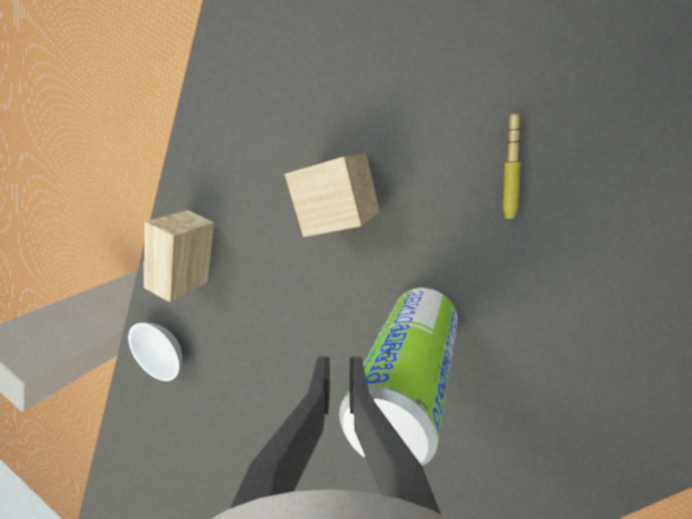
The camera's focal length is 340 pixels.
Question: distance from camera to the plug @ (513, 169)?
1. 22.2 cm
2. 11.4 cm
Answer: 1

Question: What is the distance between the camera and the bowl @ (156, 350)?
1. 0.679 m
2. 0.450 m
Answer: 2

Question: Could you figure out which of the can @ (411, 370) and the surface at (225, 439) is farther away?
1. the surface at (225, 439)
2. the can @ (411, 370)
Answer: 1

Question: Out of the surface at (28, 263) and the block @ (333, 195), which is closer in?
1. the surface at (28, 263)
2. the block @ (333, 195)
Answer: 2

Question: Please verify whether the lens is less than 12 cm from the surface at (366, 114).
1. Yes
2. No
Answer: 2

